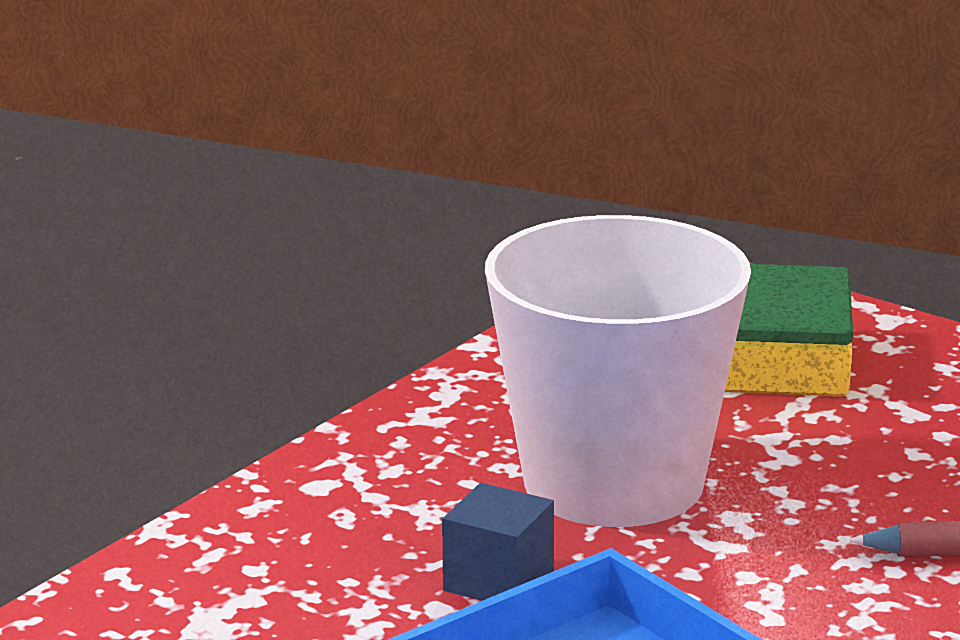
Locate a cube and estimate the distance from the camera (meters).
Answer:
(496, 541), 0.840 meters

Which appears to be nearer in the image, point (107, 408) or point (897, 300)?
point (107, 408)

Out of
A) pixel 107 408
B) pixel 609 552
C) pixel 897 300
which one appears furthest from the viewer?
pixel 897 300

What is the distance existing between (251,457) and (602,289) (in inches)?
5.36

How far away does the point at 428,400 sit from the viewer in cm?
98.0

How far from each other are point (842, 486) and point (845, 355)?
69 millimetres

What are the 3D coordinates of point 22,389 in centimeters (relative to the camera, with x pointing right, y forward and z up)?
(-16.8, 99.0, -2.6)

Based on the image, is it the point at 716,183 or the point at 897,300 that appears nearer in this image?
the point at 897,300

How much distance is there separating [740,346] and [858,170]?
393 millimetres

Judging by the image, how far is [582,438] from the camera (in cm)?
87.7

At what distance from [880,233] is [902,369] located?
1.190ft

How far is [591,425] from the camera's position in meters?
0.87

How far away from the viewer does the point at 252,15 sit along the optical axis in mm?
1448

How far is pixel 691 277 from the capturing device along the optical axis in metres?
0.92

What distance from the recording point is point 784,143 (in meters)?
1.36

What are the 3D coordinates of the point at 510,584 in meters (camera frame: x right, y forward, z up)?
(0.010, 0.844, -0.083)

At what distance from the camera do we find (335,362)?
1009mm

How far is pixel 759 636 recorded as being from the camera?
0.83 m
